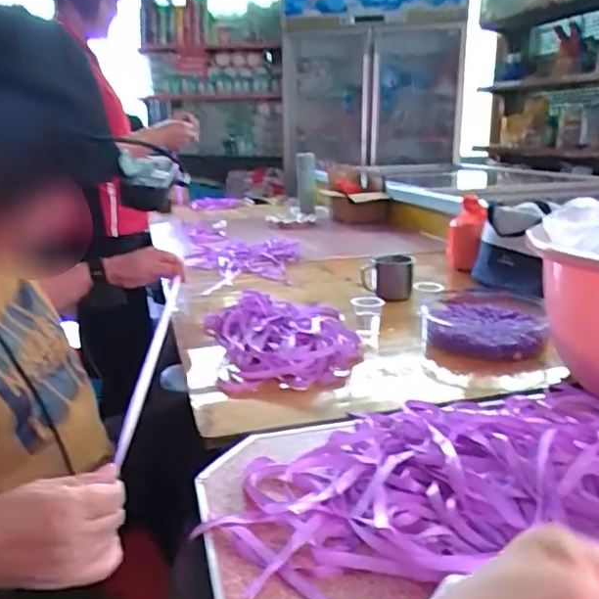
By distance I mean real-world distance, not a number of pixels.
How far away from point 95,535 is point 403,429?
1.015ft

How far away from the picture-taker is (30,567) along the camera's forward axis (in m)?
0.42

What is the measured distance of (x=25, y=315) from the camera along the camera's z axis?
693 millimetres

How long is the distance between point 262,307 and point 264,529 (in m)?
0.54

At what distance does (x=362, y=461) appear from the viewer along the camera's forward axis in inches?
21.27

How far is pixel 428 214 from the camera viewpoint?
2.19 metres

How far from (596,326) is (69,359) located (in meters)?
0.64

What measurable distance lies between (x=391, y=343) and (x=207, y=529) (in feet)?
1.80

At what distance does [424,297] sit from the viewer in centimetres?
111.0

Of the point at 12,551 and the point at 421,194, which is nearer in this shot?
the point at 12,551

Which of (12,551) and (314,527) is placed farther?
(314,527)

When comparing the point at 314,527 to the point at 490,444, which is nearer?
the point at 314,527

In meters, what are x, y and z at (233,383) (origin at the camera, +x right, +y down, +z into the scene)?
(-0.089, 0.113, 0.791)

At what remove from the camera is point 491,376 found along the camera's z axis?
0.85m

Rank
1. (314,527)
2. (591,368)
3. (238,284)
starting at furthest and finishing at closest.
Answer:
(238,284), (591,368), (314,527)

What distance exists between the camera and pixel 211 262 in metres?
1.51

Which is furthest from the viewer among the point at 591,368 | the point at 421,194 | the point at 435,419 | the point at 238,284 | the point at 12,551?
the point at 421,194

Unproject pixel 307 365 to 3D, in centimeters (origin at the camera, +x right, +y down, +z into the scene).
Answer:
(1.1, 8.8, 77.5)

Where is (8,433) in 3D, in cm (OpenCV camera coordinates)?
(-30.5, 14.0, 61.0)

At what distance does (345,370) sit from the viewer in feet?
2.79

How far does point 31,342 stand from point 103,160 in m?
0.24

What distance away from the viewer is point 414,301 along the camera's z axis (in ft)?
3.65

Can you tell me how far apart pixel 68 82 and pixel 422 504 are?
0.46 metres
